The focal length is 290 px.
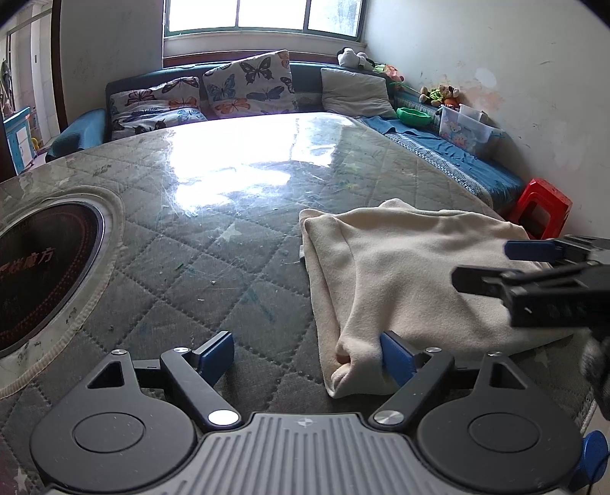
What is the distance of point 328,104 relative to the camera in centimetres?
184.2

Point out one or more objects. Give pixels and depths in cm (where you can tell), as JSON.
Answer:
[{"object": "round dark hob", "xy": [41, 266]}, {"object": "cream garment", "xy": [412, 274], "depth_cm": 18.4}]

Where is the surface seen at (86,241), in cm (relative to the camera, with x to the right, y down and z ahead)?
(-21.9, -2.6, 21.8)

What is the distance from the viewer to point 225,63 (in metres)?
1.557

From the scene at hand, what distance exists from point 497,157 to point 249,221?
207.5 centimetres

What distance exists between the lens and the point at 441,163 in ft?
4.393

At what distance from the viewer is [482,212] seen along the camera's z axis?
32.9cm

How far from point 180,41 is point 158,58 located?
0.628 m

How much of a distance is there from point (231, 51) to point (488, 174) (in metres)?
2.163

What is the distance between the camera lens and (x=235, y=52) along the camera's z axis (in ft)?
5.873

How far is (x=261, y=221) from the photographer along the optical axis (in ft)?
0.834

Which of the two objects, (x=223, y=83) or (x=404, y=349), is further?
(x=223, y=83)

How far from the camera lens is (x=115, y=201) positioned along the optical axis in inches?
10.41

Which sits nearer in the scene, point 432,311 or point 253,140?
point 432,311

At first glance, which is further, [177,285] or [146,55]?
[146,55]

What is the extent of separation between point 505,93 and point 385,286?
2.124 m

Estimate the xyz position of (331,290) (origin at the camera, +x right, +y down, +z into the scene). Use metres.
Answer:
(0.015, 0.015, 0.178)

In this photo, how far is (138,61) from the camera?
1.265 m
